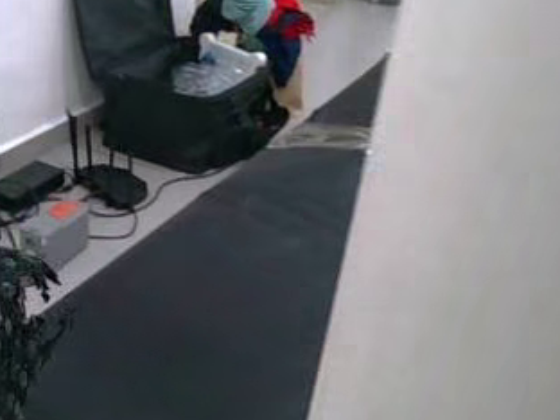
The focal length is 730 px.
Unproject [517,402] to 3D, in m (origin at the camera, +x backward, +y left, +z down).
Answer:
(-0.055, -0.017, 0.014)

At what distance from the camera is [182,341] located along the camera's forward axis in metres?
0.313

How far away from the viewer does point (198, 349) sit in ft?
1.020

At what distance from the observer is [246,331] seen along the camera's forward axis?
32.5 cm

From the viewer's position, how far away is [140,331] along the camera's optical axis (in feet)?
1.033

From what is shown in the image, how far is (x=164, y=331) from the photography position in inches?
12.48

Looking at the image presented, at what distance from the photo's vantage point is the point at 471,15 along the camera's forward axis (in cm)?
5.6

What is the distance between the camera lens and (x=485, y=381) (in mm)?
56

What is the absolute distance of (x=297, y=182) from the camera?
17.67 inches

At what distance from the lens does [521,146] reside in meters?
0.053

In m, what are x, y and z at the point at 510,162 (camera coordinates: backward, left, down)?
(-0.054, -0.016, -0.003)

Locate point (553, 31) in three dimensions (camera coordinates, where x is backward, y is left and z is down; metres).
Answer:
(-0.052, -0.018, -0.012)
